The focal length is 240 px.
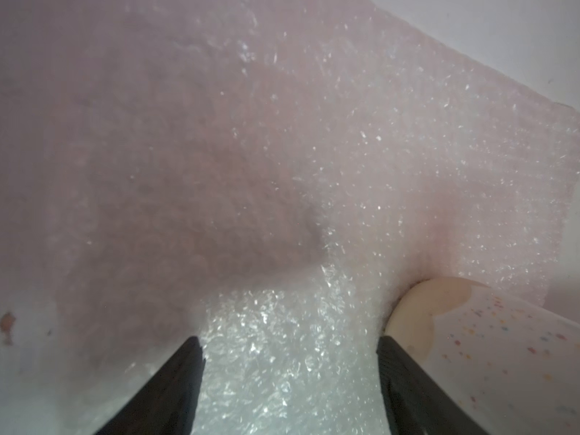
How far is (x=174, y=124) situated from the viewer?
0.082 meters

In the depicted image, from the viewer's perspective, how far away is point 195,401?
88 mm

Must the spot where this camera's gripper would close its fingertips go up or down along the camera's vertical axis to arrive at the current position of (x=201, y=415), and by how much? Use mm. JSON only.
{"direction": "down", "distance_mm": 36}

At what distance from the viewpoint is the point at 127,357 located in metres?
0.092

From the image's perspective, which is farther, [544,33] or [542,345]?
[544,33]

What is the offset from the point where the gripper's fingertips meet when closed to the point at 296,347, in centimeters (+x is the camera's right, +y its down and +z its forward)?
(0.4, 1.4, 3.2)

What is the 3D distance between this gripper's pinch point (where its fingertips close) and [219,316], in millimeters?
32

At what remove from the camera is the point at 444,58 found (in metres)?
0.130

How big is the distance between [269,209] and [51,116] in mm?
73

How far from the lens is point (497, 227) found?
19.3 centimetres

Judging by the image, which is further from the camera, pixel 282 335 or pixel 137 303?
pixel 282 335

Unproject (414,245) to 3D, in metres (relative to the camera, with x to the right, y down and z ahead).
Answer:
(0.078, 0.016, 0.153)

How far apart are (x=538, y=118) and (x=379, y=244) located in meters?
0.170

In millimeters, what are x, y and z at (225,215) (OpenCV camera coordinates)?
(-26, -1, 96)

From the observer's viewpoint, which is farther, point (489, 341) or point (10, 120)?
point (489, 341)

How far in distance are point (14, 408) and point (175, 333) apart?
0.051m

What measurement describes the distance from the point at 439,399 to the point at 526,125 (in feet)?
0.683

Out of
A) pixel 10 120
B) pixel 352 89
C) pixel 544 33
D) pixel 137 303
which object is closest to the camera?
pixel 10 120

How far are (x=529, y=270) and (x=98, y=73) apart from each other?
34.6 centimetres

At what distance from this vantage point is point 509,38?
151 mm

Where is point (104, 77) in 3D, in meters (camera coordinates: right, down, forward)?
(-0.056, -0.039, 0.071)

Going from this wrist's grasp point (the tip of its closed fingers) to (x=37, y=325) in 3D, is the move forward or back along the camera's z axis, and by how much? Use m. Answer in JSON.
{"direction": "back", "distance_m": 0.019}

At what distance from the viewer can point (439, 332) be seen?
0.414 ft

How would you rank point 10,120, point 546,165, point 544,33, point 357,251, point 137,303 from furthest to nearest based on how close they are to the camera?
point 546,165
point 544,33
point 357,251
point 137,303
point 10,120

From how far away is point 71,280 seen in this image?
0.079 metres

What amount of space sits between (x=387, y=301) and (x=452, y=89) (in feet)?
0.398

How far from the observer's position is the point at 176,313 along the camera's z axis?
0.316 ft
